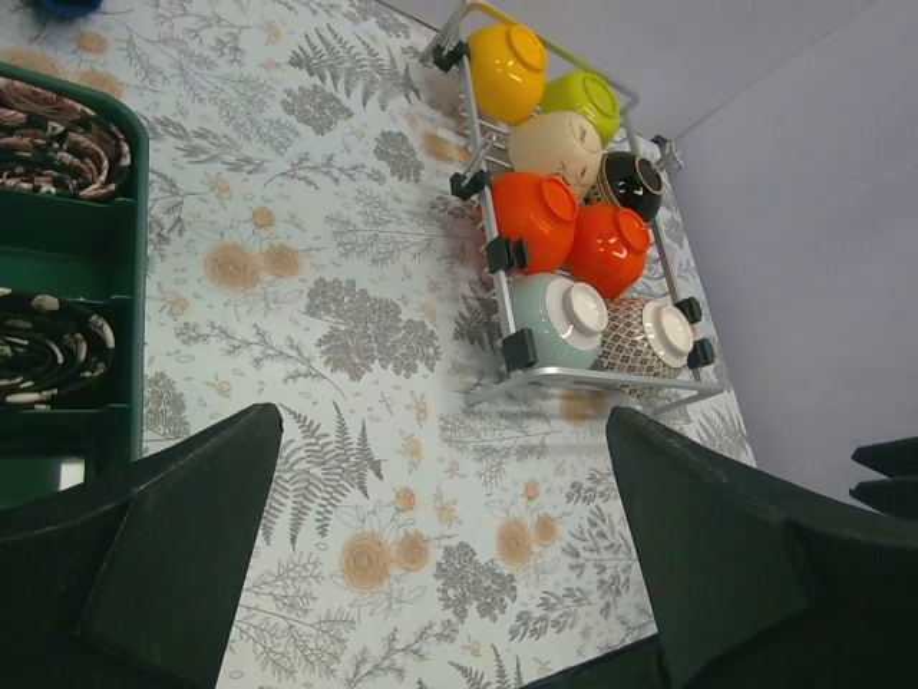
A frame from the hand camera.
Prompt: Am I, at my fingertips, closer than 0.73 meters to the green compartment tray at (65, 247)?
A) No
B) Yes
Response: B

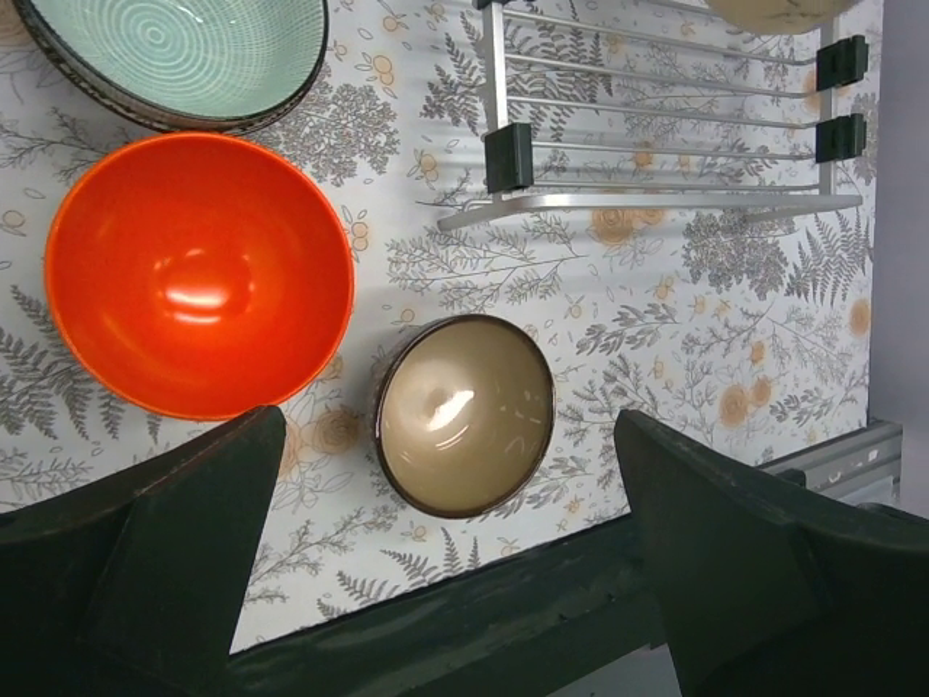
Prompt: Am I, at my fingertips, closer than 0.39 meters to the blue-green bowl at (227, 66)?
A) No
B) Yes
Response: B

